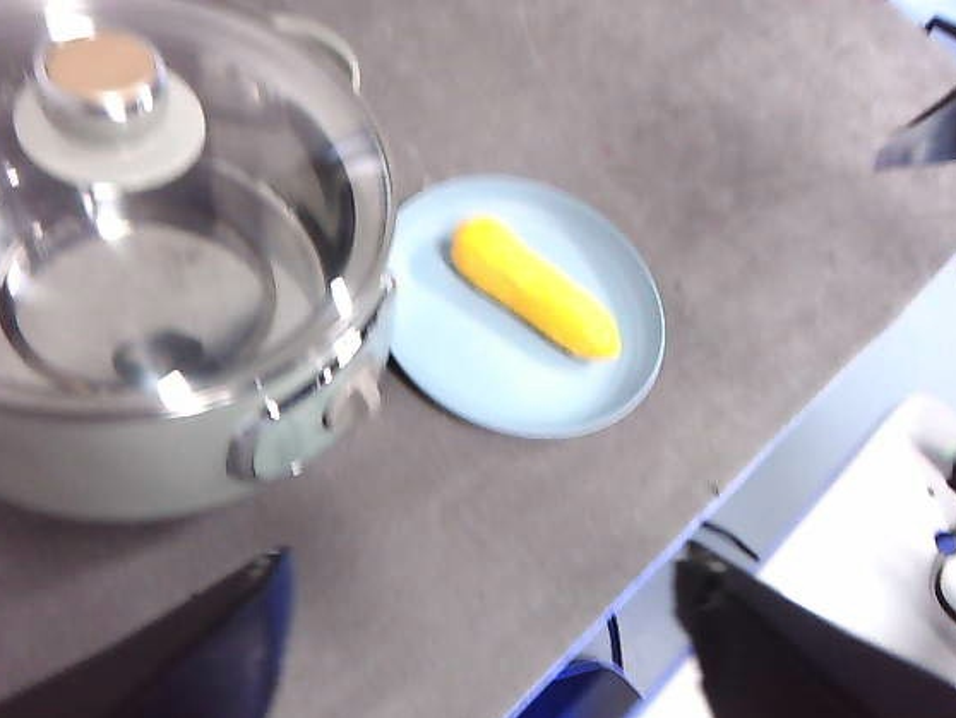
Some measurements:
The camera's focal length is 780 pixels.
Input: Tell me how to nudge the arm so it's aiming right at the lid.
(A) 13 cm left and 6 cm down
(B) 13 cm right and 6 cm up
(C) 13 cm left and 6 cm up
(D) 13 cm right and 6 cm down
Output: C
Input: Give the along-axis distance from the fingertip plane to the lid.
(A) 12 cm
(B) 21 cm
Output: B
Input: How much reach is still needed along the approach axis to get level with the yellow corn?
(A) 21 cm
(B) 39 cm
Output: B
